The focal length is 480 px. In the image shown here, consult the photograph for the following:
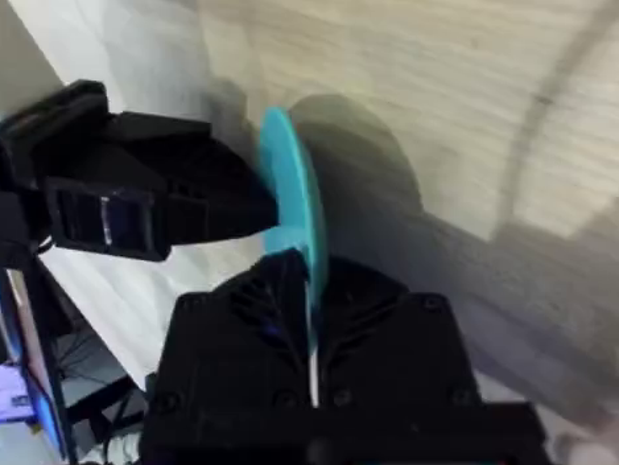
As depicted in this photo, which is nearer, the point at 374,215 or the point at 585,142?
the point at 585,142

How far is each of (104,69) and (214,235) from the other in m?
0.223

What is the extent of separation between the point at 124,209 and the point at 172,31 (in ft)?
0.451

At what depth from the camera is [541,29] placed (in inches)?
5.71

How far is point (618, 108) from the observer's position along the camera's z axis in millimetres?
137

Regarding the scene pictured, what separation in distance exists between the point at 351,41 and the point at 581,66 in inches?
3.51

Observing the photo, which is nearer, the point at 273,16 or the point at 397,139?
the point at 397,139

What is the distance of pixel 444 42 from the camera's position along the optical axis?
169 millimetres

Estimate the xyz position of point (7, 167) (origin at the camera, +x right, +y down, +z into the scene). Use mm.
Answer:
(-127, -27, 202)

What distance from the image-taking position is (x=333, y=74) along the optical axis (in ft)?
0.689

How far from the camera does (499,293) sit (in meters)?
0.184

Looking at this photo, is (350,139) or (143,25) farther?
(143,25)

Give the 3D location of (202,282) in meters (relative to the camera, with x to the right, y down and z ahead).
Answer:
(-0.081, 0.038, 0.368)

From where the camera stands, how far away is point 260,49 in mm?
239

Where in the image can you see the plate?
(292,194)

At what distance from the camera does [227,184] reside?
242 millimetres

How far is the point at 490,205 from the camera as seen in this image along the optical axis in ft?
0.576

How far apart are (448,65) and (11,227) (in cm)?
19.3
